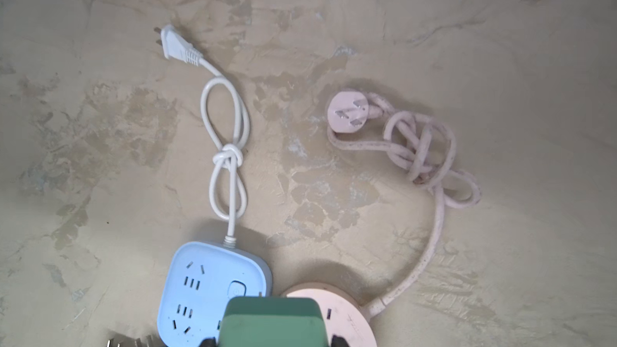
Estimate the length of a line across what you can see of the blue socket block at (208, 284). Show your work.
Actual size: about 10.9 cm
Opposite edges: (157, 328), (246, 252)
Apparent size = sqrt((246 - 157)^2 + (328 - 252)^2) = 117 px
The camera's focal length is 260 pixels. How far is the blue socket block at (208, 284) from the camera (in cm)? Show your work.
Depth = focal length * actual size / apparent size = 260 * 10.9 / 117 = 24.2 cm
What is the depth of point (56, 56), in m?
0.344
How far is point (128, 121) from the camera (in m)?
0.310
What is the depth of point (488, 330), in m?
0.215
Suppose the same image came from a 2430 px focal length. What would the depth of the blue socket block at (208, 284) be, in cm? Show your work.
Depth = focal length * actual size / apparent size = 2430 * 10.9 / 117 = 226.4 cm
